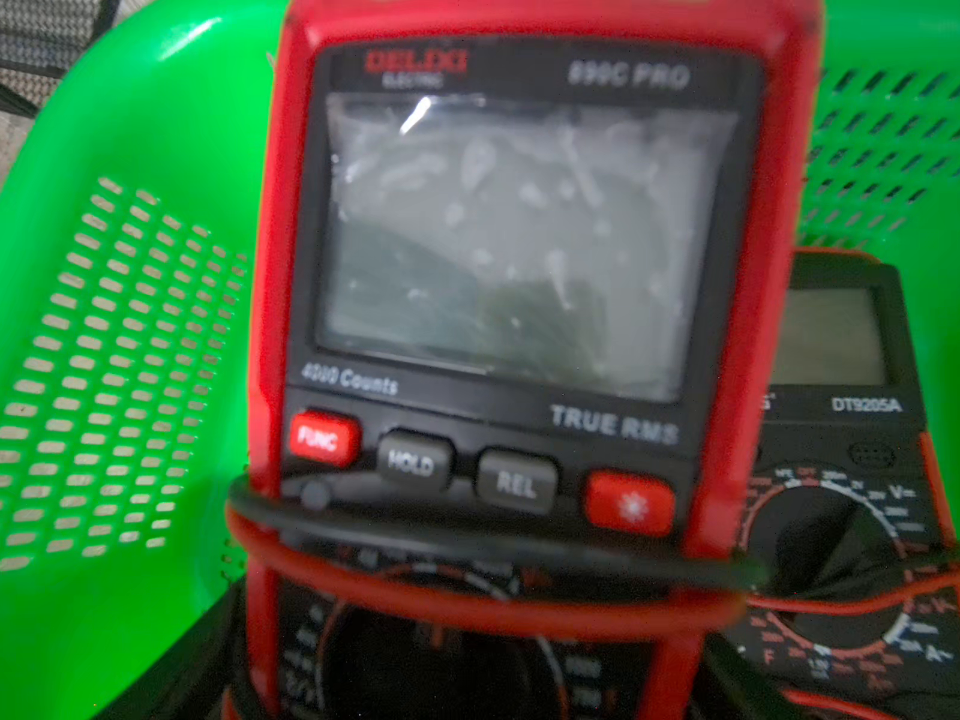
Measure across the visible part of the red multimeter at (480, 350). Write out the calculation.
Real size ≈ 7.7 cm
Edges: (252, 326), (765, 382)
Size in the image = √((765 − 252)² + (382 − 326)²) = 516 px
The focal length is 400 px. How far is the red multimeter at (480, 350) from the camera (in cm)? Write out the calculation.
Distance = focal length × real size / size in the image = 400 × 7.7 / 516 = 6.0 cm
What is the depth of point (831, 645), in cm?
12.4
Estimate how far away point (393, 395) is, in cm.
6.4
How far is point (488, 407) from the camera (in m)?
0.061
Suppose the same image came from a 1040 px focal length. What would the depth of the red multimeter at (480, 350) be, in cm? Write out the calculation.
Distance = focal length × real size / size in the image = 1040 × 7.7 / 516 = 15.5 cm
